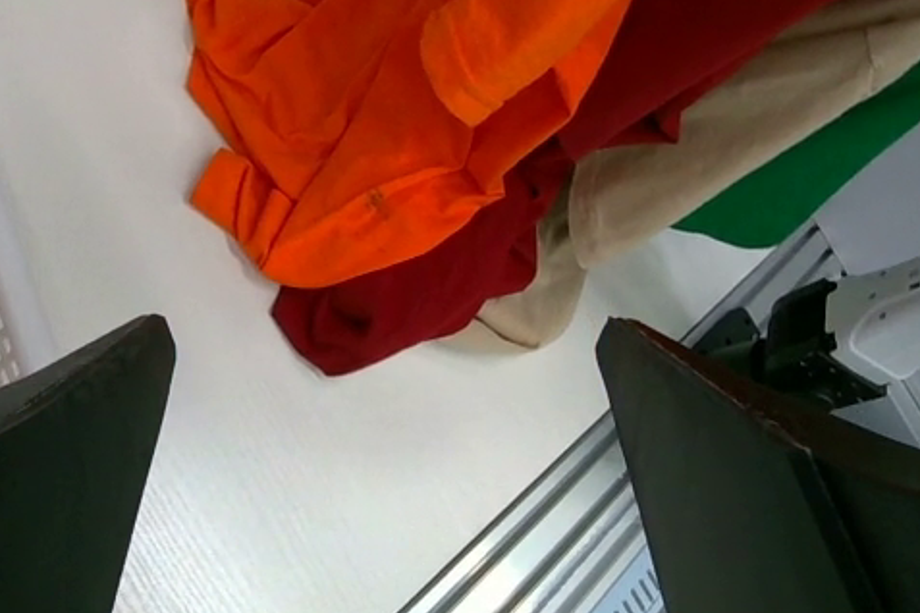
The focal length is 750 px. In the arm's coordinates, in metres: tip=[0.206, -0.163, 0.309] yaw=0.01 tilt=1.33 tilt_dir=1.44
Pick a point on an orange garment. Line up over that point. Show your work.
Orange garment: at (407, 12)
Going straight down, the gripper lands at: (99, 478)
Error right in the picture ≈ 0.141 m
Error up in the picture ≈ 0.315 m
Picture right, in the arm's axes = (cos(yaw), sin(yaw)) = (cos(0.01), sin(0.01)) = (1.000, 0.010)
Picture up, in the arm's axes = (-sin(yaw), cos(yaw)) = (-0.010, 1.000)
Move = error right * picture right + error up * picture up = 0.141 * (1.000, 0.010) + 0.315 * (-0.010, 1.000) = (0.138, 0.316) m
New position = tip + move = (0.206, -0.163) + (0.138, 0.316) = (0.344, 0.153) m
Distance to move = sqrt(0.138^2 + 0.316^2) = 0.345 m
Lined up before moving (within 0.02 m)? 0.345 >= 0.02, so no
